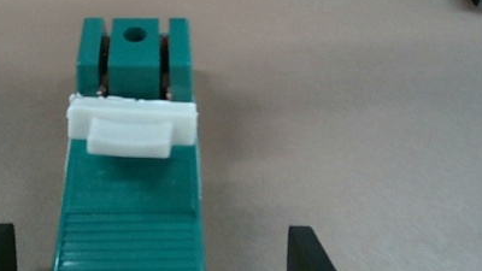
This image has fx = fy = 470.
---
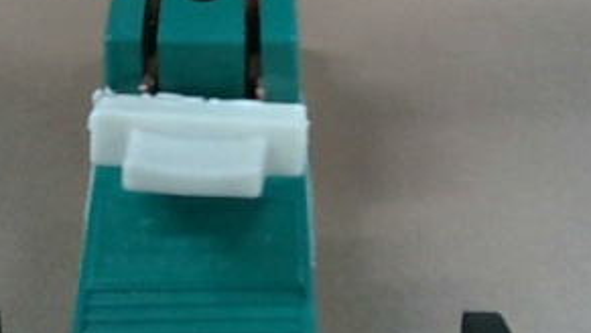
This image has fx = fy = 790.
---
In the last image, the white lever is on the left.
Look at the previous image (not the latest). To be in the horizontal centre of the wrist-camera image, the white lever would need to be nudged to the right.
